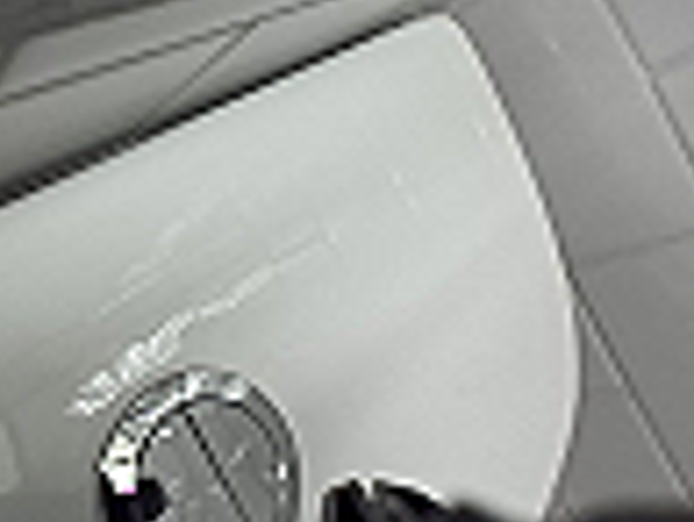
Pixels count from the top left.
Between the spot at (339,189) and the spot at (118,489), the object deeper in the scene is the spot at (339,189).
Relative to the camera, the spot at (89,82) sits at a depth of 13.0cm.
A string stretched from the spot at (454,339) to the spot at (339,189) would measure 7.1cm.
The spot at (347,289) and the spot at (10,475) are 11.9cm apart.
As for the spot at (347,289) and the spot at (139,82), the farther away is the spot at (347,289).
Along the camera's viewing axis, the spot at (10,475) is 13.8cm out.
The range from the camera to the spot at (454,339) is 24.7cm.
